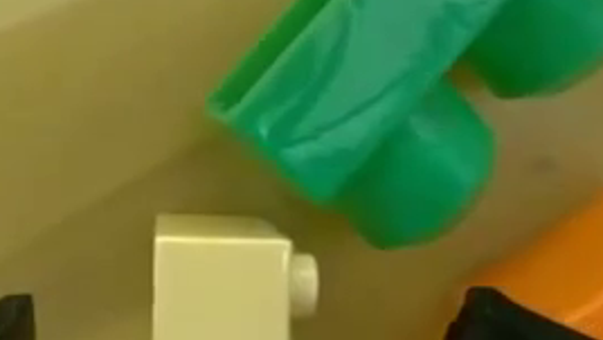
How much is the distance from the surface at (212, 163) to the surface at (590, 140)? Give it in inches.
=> 2.7
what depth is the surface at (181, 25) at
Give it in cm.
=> 12.9
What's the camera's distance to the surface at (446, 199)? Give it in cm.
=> 11.0
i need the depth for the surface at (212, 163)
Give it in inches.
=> 5.2
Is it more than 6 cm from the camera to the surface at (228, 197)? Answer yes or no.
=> yes
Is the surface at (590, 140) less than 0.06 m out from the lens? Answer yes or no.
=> no
